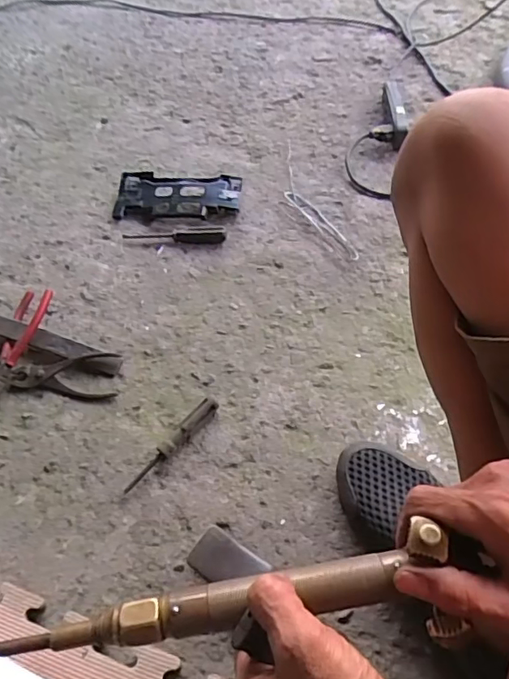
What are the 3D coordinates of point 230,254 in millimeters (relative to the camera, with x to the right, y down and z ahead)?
(-37, -132, 840)

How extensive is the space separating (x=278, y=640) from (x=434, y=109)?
0.34 metres

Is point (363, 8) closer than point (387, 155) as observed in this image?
No

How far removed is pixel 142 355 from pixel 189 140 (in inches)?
18.39

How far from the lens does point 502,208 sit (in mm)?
344

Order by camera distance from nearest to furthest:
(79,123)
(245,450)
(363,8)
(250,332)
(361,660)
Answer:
(361,660) → (245,450) → (250,332) → (79,123) → (363,8)

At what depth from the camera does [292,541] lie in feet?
1.96

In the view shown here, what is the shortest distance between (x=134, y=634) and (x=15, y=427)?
0.45 m

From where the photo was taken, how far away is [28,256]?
85.7 centimetres

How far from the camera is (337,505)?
613mm

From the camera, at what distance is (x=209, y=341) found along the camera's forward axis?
751mm

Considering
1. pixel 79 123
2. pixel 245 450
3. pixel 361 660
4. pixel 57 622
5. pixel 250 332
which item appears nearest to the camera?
pixel 361 660

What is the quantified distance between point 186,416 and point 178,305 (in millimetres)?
180

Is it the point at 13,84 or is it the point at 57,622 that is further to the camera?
the point at 13,84

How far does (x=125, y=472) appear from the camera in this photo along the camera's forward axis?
2.135 feet

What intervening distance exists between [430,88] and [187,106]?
0.48 metres

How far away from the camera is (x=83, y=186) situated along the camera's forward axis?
3.096ft

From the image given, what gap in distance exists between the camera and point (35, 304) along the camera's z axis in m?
0.80

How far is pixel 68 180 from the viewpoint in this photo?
954 mm

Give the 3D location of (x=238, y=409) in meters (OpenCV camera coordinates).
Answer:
(-0.020, 0.090, 0.690)

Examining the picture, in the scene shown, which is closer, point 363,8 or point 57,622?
point 57,622

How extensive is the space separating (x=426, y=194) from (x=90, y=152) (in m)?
0.78

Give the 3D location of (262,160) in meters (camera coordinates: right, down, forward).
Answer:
(0.014, -0.320, 0.956)
